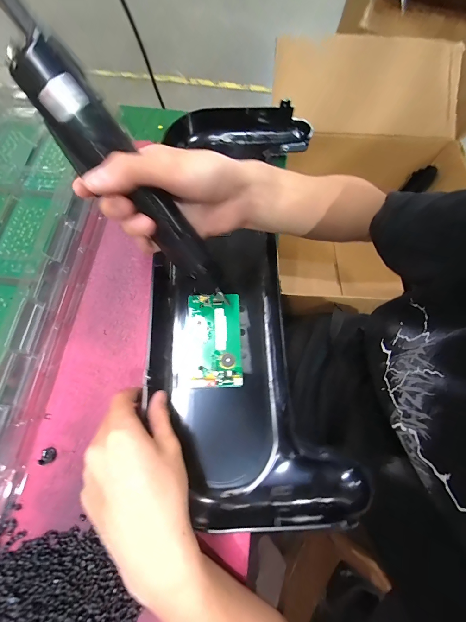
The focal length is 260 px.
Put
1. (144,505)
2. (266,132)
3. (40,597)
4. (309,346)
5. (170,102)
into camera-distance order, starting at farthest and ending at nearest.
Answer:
1. (170,102)
2. (309,346)
3. (266,132)
4. (40,597)
5. (144,505)

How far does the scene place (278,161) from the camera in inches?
15.65

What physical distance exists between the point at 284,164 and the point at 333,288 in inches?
22.08

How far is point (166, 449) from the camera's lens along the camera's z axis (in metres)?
0.213

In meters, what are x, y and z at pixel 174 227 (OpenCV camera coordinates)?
(-0.050, -0.071, 0.225)

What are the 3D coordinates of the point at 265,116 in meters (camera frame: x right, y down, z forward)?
(0.047, -0.285, 0.383)

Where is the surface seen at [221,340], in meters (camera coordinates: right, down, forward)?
(-0.013, 0.034, 0.299)

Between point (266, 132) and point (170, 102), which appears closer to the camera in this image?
point (266, 132)

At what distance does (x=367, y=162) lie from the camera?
844 mm

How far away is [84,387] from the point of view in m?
0.289

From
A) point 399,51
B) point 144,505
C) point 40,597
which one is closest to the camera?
point 144,505

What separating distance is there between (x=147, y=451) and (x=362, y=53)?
1.125 metres

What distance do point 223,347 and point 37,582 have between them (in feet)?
0.848

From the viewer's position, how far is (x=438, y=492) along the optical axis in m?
0.241

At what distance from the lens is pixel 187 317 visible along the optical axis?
306 millimetres

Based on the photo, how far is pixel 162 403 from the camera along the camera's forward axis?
0.256m

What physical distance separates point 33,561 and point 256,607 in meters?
0.199

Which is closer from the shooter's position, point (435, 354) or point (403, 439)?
point (435, 354)

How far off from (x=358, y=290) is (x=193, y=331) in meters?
0.737

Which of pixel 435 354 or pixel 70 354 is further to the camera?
pixel 70 354

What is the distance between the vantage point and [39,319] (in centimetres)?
27.0

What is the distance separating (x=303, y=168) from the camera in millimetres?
878

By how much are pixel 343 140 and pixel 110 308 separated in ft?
2.673
